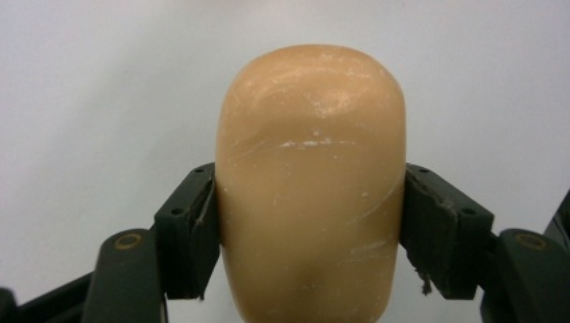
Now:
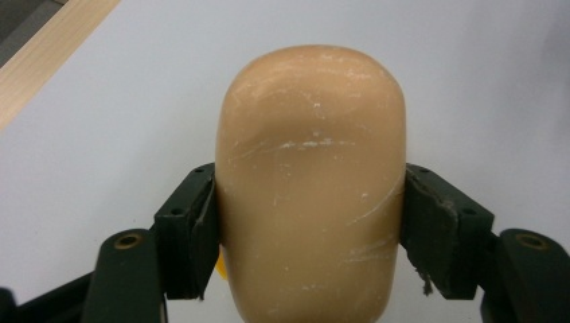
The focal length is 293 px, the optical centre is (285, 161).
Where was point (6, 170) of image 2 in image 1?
out of view
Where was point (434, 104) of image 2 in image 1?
out of view
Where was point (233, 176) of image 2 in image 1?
moved
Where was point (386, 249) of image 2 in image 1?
on the gripper
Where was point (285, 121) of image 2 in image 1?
moved
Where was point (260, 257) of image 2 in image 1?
moved
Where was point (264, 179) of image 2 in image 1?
moved
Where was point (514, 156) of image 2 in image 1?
out of view
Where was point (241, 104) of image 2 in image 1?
moved
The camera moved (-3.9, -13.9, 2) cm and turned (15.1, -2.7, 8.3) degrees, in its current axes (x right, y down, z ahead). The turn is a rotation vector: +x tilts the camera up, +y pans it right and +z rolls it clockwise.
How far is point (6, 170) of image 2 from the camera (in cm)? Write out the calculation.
Match in image 1: out of view, so can't triangulate
Depth by eye ≈ 23.6 cm
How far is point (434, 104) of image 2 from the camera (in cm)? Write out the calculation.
Match in image 1: out of view, so can't triangulate
Depth by eye ≈ 21.8 cm
